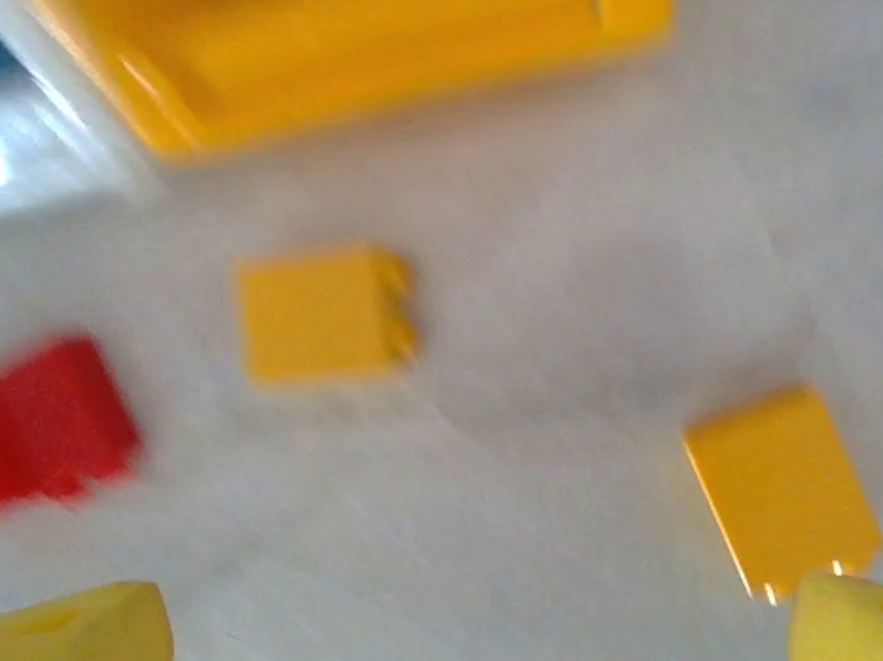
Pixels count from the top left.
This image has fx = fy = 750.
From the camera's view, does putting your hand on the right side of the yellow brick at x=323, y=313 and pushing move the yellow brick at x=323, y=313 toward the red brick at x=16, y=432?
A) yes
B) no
A) yes

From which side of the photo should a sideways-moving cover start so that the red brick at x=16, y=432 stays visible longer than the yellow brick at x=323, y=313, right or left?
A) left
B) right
B) right

